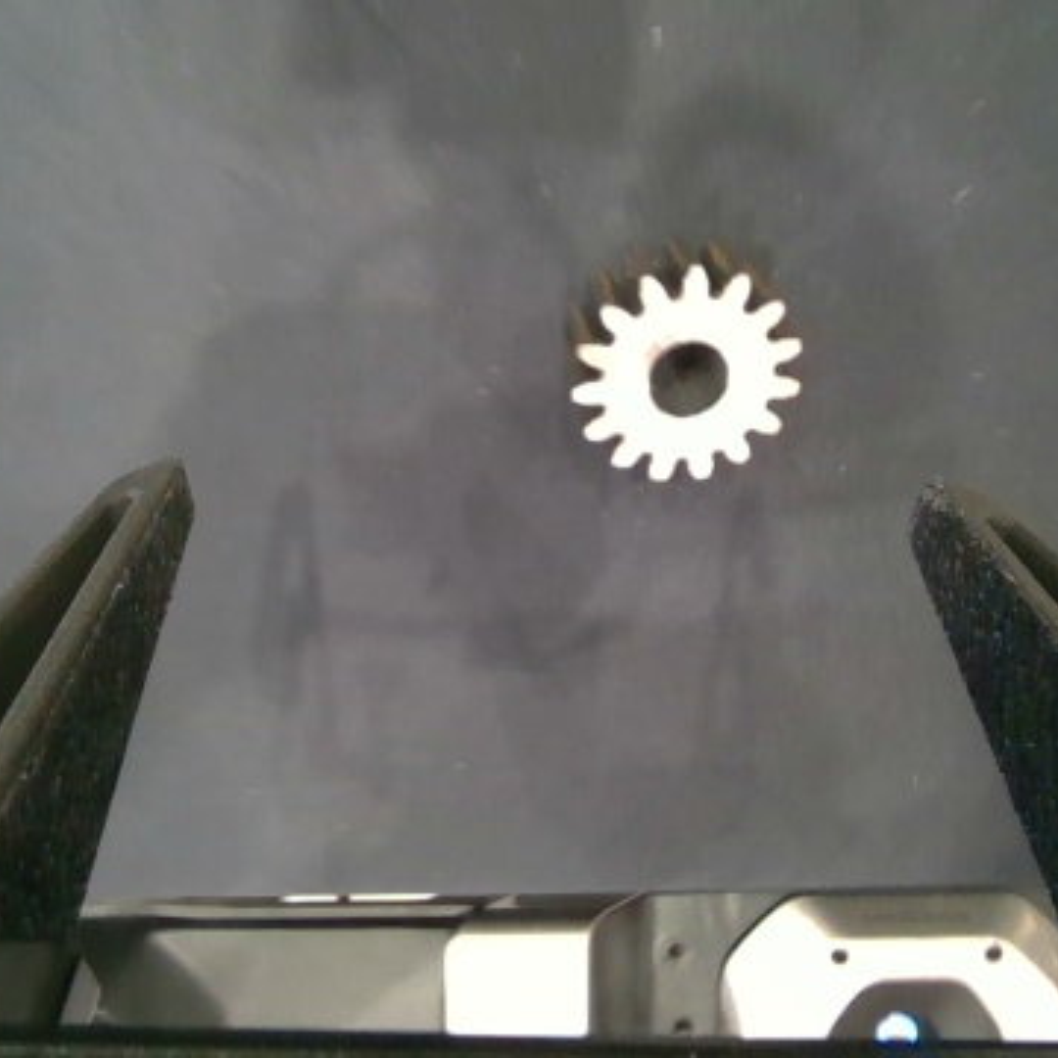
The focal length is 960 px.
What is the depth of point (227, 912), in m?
0.36
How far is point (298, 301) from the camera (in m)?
0.19
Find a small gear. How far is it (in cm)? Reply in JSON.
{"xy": [692, 354], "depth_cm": 18.3}
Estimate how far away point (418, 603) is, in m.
0.23
